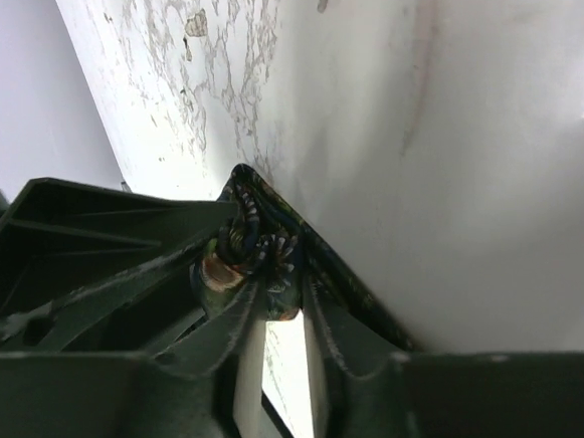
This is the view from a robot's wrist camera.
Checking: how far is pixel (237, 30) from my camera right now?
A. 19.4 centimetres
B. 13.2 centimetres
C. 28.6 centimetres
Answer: B
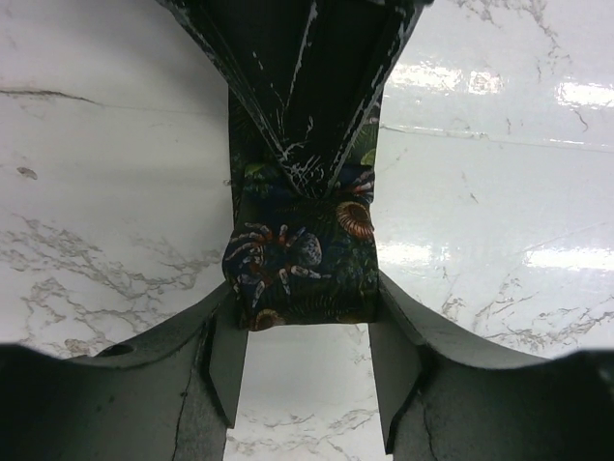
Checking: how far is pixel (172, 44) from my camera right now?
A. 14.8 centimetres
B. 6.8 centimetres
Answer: A
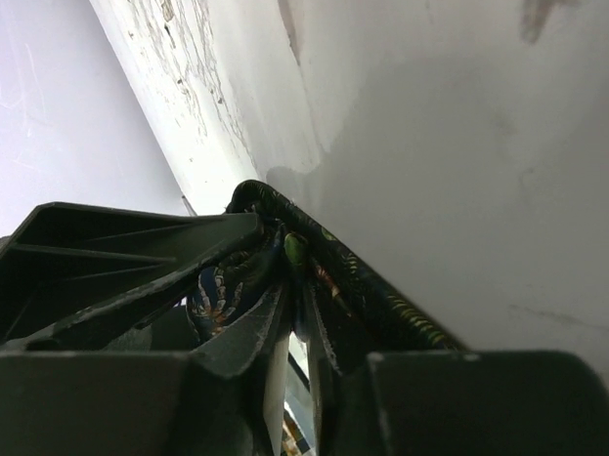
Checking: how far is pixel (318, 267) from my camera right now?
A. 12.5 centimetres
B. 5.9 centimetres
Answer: A
